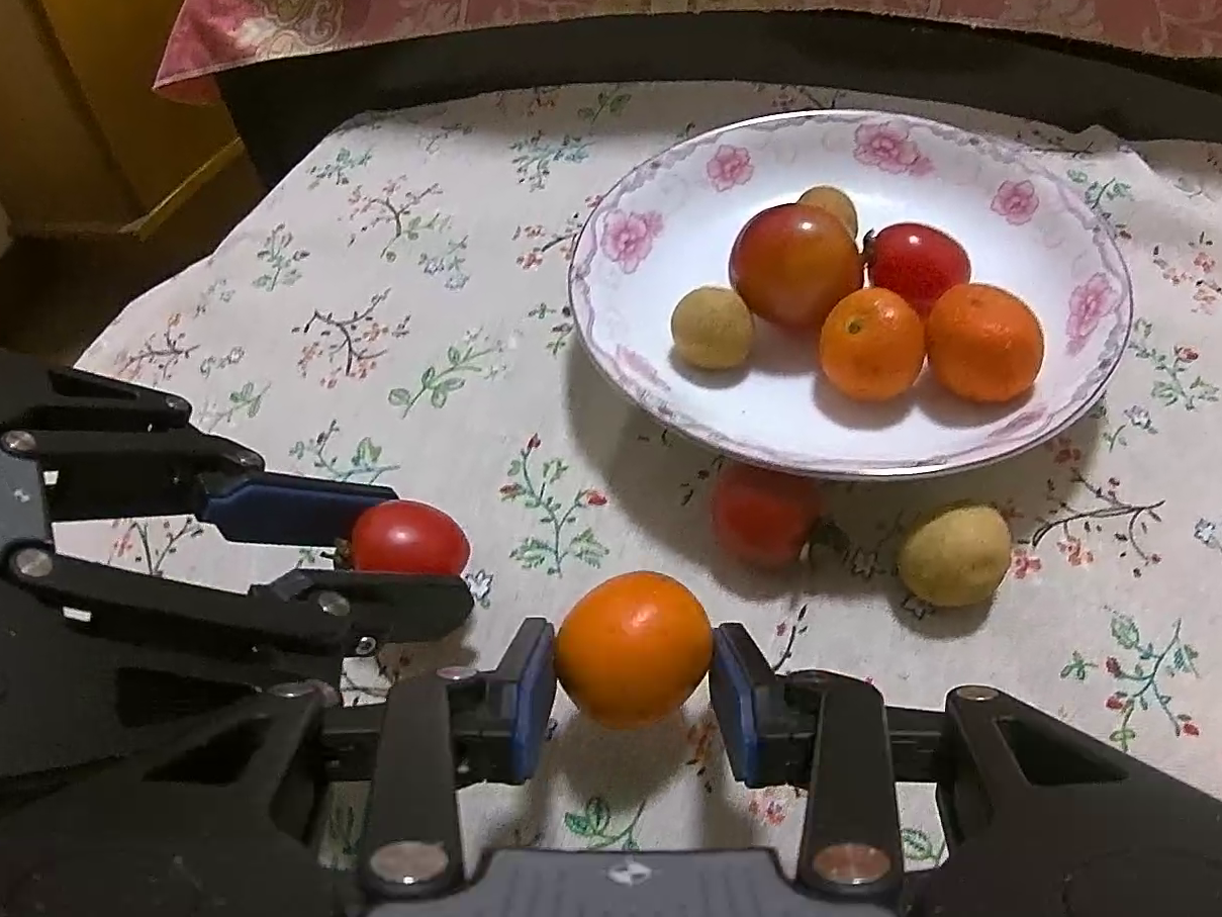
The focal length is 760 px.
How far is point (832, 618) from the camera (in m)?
0.185
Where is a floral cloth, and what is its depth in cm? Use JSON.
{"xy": [1214, 594], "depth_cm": 16.0}
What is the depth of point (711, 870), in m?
0.054
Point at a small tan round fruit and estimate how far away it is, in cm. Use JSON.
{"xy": [955, 554], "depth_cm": 16.6}
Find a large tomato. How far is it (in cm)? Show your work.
Pixel: (394, 536)
Edge pixels: (351, 534), (467, 540)
Span in pixels = sqrt((467 - 351)**2 + (540 - 534)**2) = 116 px
Physical span ~ 2.9 cm
Distance = focal length * physical span / span in pixels = 760 * 2.9 / 116 = 19.0 cm
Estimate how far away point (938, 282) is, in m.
0.215
